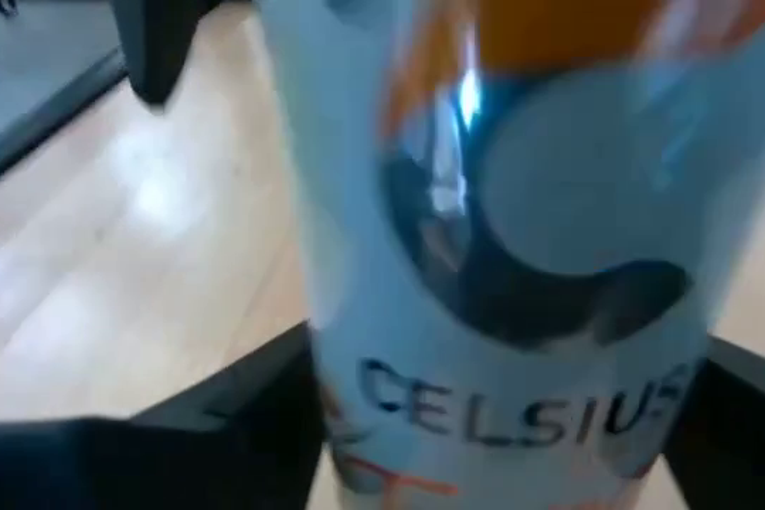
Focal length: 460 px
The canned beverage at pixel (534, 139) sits 2.7 inches from the gripper's fingertips.
